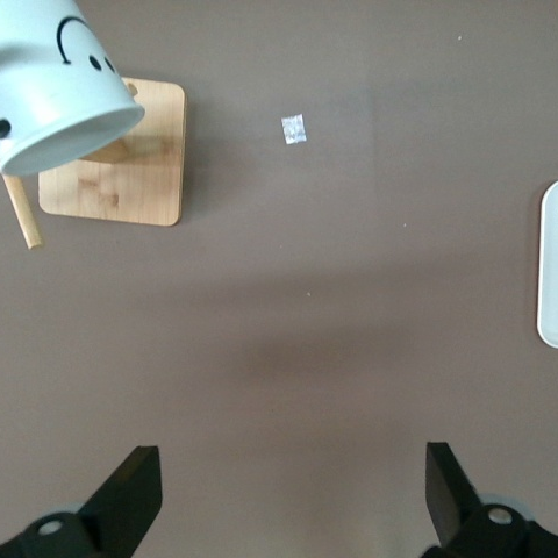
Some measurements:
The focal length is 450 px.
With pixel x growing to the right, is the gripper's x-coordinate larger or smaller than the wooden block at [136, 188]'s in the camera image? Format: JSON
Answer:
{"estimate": "larger"}
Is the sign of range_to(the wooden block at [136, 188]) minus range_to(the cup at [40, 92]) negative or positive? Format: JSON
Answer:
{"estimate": "positive"}
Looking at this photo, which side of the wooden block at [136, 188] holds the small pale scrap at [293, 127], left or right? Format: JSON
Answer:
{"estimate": "right"}
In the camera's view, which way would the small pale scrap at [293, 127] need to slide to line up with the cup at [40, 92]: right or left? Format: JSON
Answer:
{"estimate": "left"}
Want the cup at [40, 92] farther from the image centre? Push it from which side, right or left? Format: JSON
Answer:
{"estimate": "right"}
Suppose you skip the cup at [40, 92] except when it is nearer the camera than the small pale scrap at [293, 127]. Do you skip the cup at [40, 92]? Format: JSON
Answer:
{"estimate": "no"}
